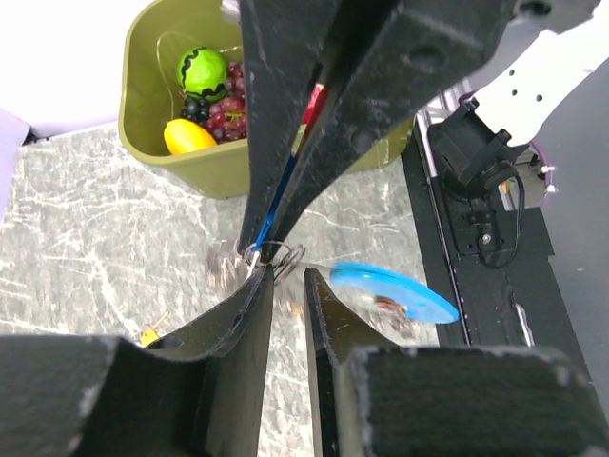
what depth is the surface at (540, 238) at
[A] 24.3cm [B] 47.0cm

B

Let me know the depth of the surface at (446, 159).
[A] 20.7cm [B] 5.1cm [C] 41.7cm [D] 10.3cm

C

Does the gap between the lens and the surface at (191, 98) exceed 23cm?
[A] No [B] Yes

B

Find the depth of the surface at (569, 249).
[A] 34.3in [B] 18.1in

B

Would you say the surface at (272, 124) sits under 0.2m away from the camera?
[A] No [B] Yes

B

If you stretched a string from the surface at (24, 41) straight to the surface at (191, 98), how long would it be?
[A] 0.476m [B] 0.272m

B

